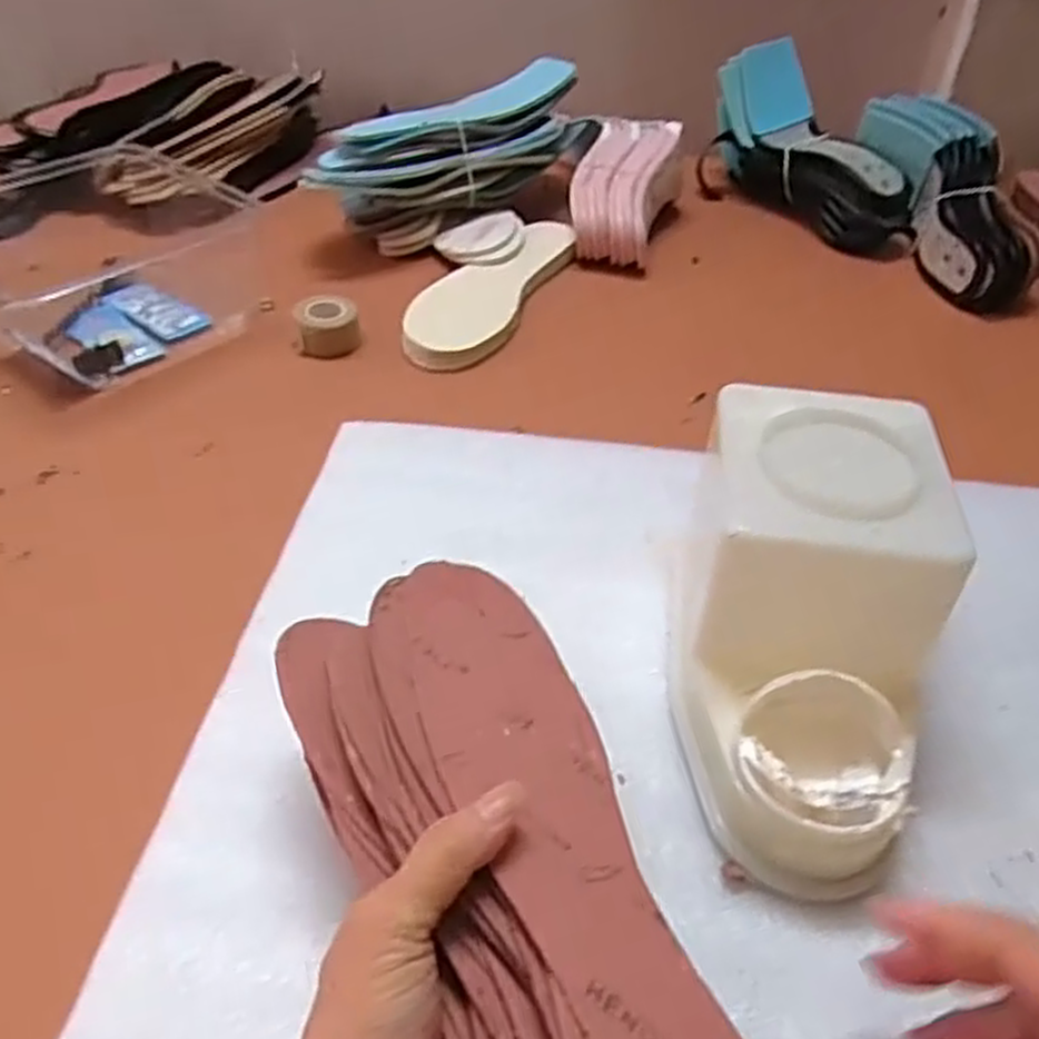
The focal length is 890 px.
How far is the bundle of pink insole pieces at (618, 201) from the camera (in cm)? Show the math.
Opposite edges: (624, 118), (624, 267)
Physical size: about 13.7 cm
Size in the image = 267 - 118 = 149 px
Depth = focal length * physical size / size in the image = 890 * 13.7 / 149 = 81.8 cm
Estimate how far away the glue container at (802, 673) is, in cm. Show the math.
Opposite edges: (868, 395), (753, 882)
Physical size: about 22.3 cm
Size in the image = sqrt((868 - 753)^2 + (882 - 395)^2) = 500 px
Depth = focal length * physical size / size in the image = 890 * 22.3 / 500 = 39.7 cm
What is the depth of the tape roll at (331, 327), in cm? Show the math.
Opposite edges: (296, 328), (361, 328)
Physical size: about 4.8 cm
Size in the image = 361 - 296 = 65 px
Depth = focal length * physical size / size in the image = 890 * 4.8 / 65 = 65.7 cm
